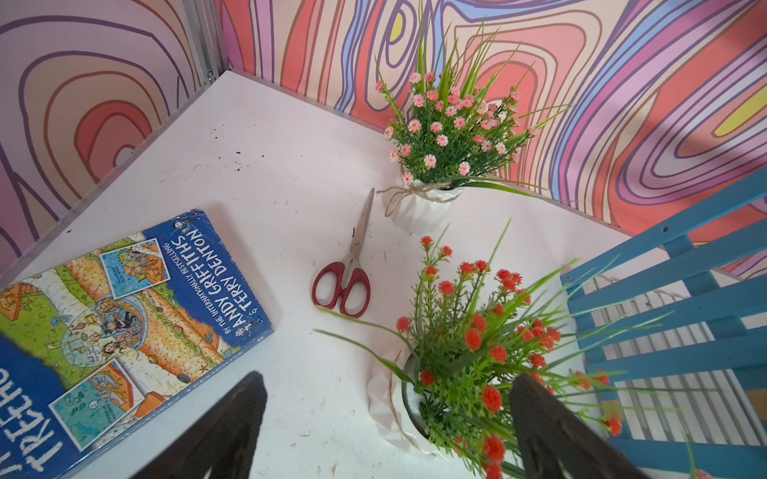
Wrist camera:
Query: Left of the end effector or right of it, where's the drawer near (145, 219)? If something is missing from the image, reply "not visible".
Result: not visible
